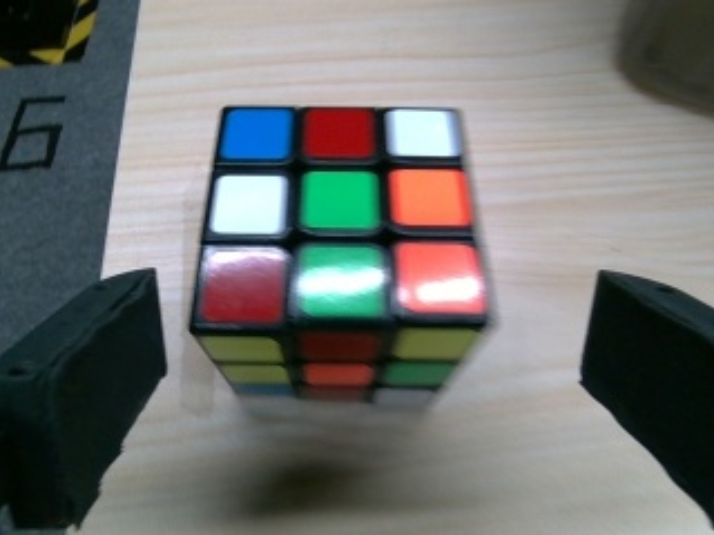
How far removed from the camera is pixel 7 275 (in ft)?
2.68

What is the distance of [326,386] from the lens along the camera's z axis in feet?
0.39

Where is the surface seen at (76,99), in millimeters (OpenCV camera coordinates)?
(-620, -373, 1025)

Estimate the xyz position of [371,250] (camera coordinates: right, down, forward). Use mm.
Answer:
(3, -3, 93)

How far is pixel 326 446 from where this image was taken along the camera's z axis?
13.0 cm

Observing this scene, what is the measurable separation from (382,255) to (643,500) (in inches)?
3.96

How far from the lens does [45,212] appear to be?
883 mm

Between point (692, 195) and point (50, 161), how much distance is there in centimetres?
108.2

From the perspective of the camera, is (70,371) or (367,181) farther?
(367,181)

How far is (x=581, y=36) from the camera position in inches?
8.60

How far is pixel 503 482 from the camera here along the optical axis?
5.08 inches

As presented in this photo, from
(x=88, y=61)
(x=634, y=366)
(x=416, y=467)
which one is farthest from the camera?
(x=88, y=61)

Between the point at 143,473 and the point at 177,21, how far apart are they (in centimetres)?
18.9

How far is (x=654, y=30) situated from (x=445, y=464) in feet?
0.70

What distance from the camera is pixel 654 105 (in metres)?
0.20

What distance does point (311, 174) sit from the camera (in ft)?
0.33

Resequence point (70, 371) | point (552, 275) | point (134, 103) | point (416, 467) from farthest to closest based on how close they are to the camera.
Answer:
point (134, 103) → point (552, 275) → point (416, 467) → point (70, 371)

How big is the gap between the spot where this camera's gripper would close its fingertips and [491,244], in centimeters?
6.7

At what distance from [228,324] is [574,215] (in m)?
0.13

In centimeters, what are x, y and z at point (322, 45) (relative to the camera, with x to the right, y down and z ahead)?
(-1.5, -9.6, 20.8)

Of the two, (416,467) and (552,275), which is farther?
(552,275)

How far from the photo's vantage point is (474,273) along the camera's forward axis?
92mm

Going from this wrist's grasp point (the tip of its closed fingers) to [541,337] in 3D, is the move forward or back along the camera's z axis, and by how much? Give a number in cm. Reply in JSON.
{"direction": "forward", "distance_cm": 3.6}

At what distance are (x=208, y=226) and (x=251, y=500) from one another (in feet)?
0.24

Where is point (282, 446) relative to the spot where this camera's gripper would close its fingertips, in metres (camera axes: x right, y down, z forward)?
(-0.024, 0.042, 0.016)

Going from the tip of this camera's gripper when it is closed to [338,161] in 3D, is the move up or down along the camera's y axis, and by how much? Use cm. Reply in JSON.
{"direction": "up", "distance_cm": 2.9}

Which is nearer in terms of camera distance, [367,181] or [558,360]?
[367,181]
